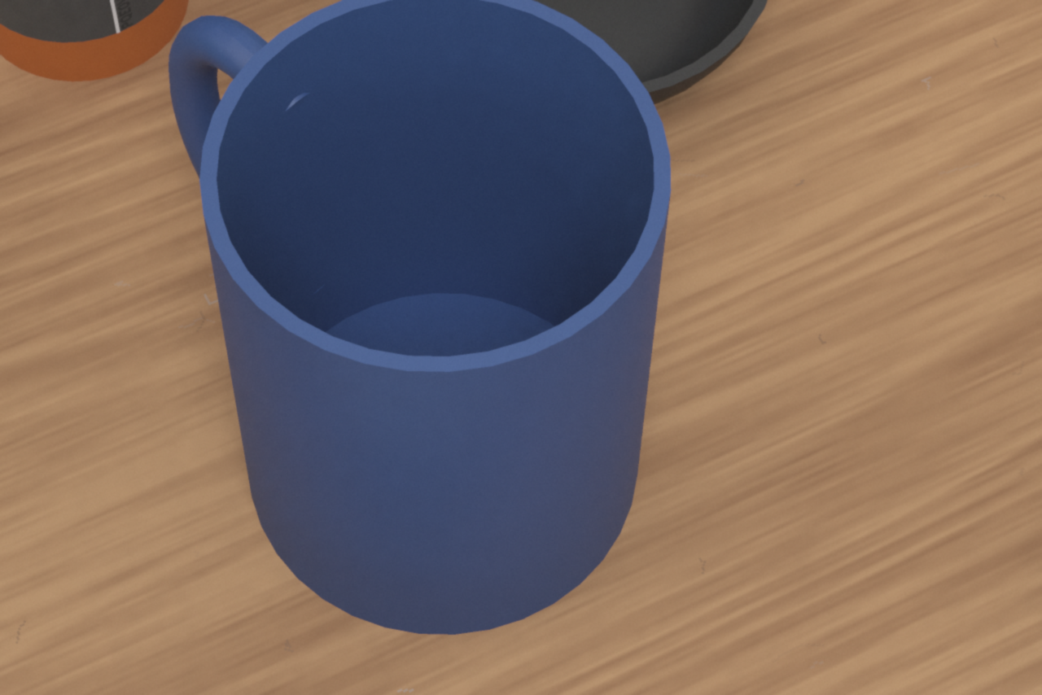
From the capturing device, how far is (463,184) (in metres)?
0.516

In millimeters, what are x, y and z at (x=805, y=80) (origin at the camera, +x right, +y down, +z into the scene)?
(67, -63, 589)

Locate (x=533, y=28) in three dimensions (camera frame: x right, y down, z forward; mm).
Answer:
(2, -59, 464)

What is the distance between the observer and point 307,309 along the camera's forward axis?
533 mm

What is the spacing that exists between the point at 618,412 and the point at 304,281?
87mm

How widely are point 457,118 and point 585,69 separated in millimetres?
41

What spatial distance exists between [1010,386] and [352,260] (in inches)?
5.79

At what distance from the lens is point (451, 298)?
1.810ft

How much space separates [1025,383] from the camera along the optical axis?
547 mm

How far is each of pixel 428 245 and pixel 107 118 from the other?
9.4cm

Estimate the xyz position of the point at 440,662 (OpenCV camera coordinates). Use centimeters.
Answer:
(-1.7, 6.5, 51.1)

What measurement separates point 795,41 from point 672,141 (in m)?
0.042

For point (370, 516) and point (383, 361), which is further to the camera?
point (370, 516)

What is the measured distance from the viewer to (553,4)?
594 mm

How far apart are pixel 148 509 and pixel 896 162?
190mm

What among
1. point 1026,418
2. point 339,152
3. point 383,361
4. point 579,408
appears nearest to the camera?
point 383,361

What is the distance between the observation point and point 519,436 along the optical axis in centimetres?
44.7

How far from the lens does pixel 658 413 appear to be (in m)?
0.542

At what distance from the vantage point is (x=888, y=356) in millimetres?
551

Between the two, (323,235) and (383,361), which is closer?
(383,361)

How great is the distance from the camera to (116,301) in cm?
55.5

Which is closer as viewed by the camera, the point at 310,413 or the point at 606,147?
the point at 310,413

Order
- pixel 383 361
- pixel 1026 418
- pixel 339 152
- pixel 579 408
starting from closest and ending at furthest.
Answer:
pixel 383 361 → pixel 579 408 → pixel 339 152 → pixel 1026 418
